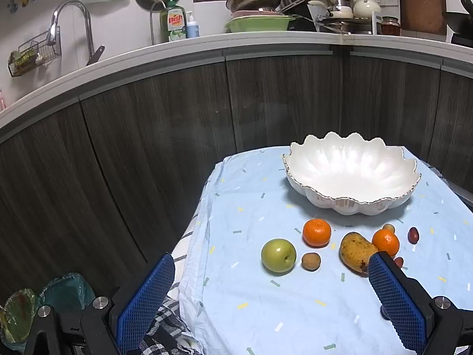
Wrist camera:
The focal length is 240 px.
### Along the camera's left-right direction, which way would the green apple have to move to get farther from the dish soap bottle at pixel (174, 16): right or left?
Right.

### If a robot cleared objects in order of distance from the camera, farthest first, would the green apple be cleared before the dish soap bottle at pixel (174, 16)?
No.

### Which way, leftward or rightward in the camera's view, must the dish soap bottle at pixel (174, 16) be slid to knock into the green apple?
Rightward.

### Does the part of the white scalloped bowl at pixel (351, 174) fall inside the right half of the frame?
Yes.

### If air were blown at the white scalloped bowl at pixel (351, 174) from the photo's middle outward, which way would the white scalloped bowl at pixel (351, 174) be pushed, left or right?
Right.

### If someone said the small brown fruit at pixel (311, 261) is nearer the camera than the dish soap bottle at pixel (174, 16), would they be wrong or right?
Right.

